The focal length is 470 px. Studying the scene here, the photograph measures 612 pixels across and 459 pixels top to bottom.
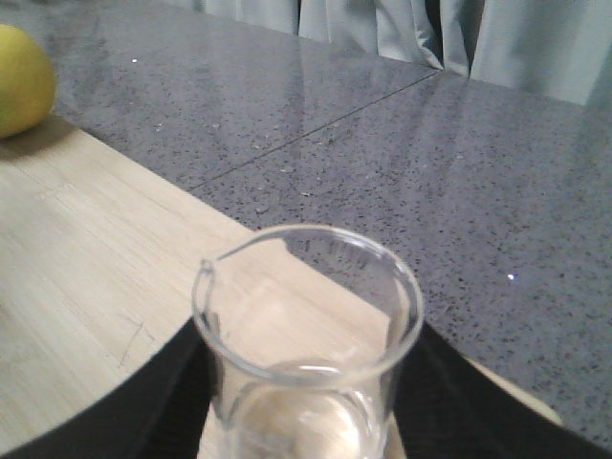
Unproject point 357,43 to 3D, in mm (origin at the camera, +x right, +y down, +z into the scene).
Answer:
(53, -198, 530)

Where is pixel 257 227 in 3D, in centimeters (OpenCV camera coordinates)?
(-2.8, 0.4, 25.1)

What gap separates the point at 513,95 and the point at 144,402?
0.425 meters

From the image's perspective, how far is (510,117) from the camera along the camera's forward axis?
0.378m

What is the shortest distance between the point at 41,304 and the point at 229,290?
0.105 meters

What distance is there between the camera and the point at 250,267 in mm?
116

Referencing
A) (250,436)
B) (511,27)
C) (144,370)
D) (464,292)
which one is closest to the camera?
(144,370)

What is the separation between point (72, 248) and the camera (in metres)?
0.205

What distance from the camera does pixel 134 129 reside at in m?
0.349

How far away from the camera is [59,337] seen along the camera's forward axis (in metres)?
0.164

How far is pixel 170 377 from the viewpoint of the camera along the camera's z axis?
84 millimetres

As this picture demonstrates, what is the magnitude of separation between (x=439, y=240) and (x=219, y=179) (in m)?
0.137

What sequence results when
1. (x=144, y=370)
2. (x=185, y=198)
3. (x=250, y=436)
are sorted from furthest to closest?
(x=185, y=198) → (x=250, y=436) → (x=144, y=370)

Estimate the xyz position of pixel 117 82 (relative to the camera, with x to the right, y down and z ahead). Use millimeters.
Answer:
(-176, -125, 430)

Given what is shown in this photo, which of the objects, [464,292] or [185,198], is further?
[185,198]

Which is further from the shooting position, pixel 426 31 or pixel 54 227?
pixel 426 31

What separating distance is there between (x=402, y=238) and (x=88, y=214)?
156mm

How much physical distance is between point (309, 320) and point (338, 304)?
1.4 centimetres

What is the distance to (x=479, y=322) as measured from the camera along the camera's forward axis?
7.73 inches

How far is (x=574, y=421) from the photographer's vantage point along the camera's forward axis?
0.160 m

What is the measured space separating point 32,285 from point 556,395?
201mm

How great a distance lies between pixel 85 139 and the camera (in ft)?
0.956
